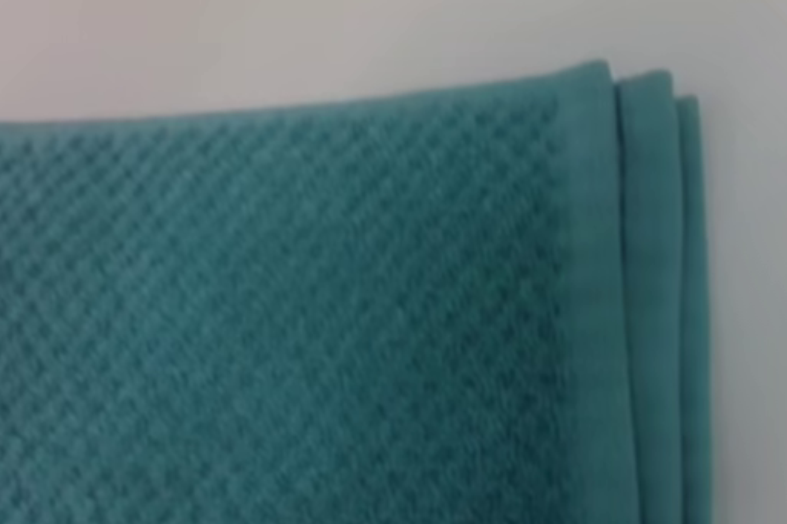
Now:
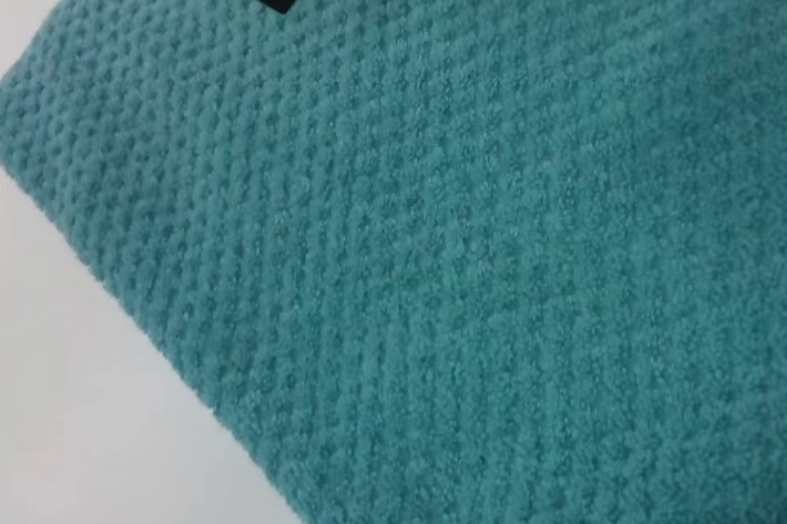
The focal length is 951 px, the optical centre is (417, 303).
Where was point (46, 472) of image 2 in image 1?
out of view
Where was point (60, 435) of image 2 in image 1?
out of view
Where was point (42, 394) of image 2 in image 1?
out of view
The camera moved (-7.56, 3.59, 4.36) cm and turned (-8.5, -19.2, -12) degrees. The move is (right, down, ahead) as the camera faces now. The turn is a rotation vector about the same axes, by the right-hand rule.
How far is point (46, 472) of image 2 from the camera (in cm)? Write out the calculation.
In image 1: out of view, so can't triangulate
Depth ≈ 26.8 cm
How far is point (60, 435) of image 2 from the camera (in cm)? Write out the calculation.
In image 1: out of view, so can't triangulate
Depth ≈ 26.7 cm
